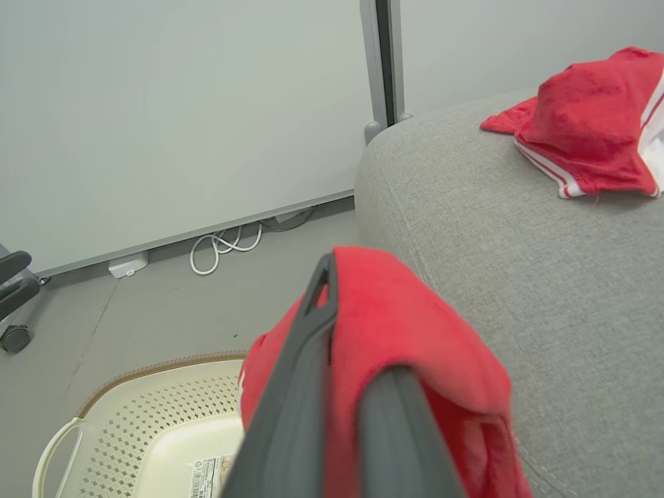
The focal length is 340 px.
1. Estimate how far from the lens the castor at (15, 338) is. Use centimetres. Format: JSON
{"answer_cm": 78.7}
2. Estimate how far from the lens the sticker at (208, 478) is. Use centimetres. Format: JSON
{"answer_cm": 50.7}
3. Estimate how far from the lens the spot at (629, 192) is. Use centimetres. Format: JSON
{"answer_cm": 26.1}
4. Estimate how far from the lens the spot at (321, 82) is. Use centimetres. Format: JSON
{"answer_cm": 69.5}
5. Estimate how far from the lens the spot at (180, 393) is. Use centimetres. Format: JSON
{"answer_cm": 52.5}
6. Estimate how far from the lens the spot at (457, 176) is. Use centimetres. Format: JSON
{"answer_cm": 34.3}
